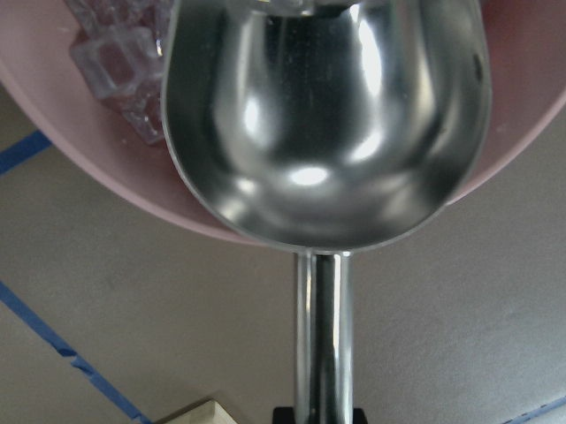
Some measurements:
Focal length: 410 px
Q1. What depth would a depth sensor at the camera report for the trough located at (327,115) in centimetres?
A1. 13.9

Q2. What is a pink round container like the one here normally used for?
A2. Holding loose items

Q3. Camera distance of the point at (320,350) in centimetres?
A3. 10.9

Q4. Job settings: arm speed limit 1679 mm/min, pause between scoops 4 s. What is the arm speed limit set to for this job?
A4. 1679 mm/min

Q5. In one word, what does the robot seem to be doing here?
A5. Scooping

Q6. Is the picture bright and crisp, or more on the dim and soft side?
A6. Dim and slightly soft

